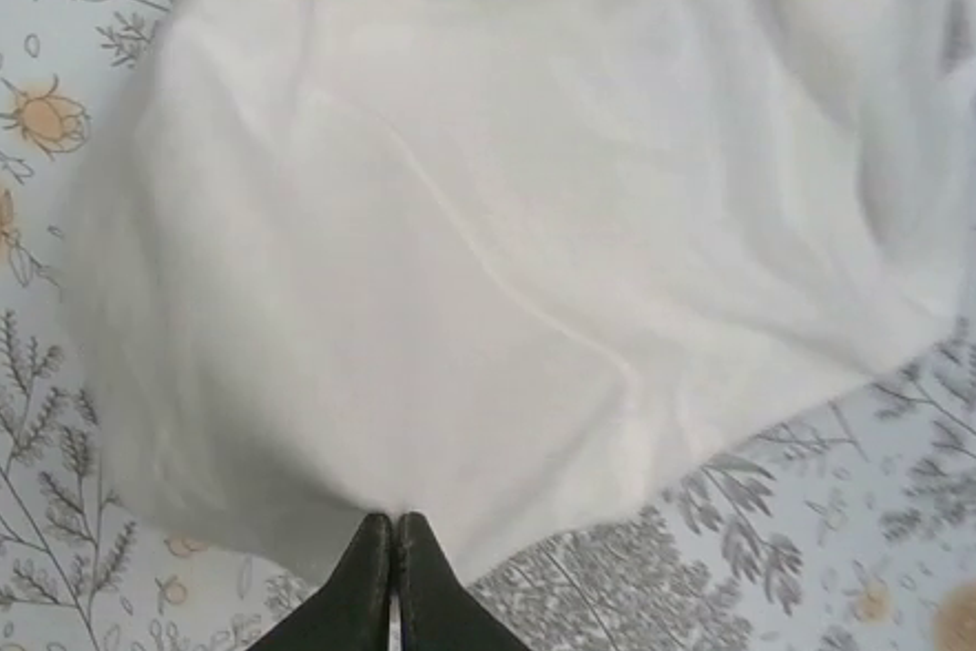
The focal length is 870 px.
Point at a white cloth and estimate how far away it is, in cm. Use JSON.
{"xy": [499, 198], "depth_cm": 27.8}
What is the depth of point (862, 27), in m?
0.27
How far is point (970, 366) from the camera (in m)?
0.33
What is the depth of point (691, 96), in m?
0.28
